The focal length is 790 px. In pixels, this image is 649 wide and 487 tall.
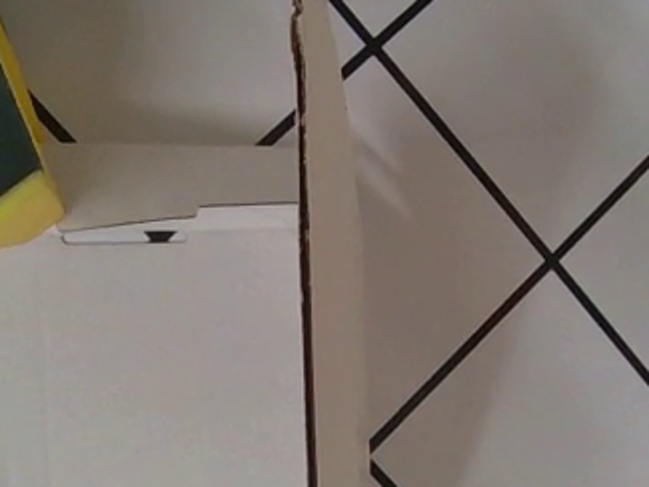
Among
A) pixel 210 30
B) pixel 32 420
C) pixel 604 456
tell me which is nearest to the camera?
pixel 32 420

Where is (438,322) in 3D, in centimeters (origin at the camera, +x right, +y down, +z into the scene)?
(4.0, 2.8, 27.8)

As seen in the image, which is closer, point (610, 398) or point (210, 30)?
point (210, 30)

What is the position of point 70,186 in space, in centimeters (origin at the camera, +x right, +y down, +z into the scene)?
(-7.8, -1.7, 24.4)

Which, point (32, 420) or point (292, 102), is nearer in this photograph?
point (32, 420)

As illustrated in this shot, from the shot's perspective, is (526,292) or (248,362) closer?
(248,362)

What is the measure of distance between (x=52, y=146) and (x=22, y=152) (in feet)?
0.24

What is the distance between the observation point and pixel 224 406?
256 mm

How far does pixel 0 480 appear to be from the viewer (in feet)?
0.77

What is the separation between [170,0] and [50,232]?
0.279 feet

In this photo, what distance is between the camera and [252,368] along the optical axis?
260mm

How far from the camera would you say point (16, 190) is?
183mm

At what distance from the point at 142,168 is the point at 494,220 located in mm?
124

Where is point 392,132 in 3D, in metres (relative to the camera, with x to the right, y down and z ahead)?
(0.023, -0.038, 0.281)

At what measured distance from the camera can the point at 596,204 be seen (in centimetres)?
29.9

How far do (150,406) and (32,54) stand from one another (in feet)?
0.38

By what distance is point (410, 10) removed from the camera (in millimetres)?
288

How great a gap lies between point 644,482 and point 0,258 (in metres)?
0.24

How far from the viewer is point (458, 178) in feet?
0.94

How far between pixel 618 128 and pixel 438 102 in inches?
2.84

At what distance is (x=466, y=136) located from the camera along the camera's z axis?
0.945ft

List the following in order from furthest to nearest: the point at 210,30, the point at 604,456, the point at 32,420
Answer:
the point at 604,456, the point at 210,30, the point at 32,420

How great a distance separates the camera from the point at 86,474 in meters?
0.24
